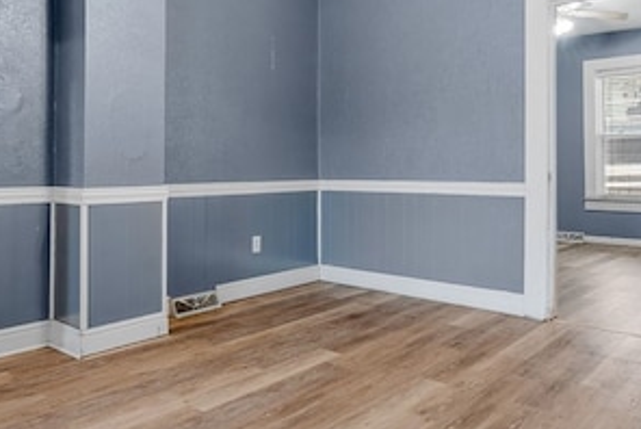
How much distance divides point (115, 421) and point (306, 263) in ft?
9.00

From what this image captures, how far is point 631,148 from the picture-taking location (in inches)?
286

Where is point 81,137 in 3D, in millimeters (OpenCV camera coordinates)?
(-1292, -419, 3020)

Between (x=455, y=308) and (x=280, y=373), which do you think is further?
(x=455, y=308)

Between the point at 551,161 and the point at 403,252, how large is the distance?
4.22 ft

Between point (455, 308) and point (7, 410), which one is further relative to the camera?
point (455, 308)

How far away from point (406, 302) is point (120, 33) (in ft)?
8.71

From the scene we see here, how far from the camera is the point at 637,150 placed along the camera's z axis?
7215 mm

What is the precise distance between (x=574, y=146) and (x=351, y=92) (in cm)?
418

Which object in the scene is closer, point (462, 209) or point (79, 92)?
point (79, 92)

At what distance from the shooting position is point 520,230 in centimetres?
387

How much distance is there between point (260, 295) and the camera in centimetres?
445

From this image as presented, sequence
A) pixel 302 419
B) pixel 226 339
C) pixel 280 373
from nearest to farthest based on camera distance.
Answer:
1. pixel 302 419
2. pixel 280 373
3. pixel 226 339

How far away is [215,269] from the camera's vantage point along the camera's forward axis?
4.20m

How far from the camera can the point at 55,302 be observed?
320 centimetres

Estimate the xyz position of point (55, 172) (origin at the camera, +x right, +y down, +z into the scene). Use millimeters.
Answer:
(-1506, -245, 3184)

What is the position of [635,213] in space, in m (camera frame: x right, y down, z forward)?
(3.82, -0.04, 7.17)

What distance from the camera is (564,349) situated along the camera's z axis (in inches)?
127

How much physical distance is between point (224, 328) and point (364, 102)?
2.17 m

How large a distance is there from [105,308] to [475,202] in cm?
253

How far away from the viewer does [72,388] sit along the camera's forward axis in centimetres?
261

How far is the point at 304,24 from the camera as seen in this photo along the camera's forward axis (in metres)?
4.82

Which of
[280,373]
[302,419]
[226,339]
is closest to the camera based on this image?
[302,419]
